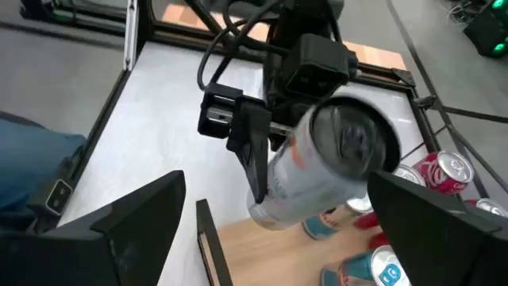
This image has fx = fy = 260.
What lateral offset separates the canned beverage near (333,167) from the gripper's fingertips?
Estimate: 3.2cm to the right.
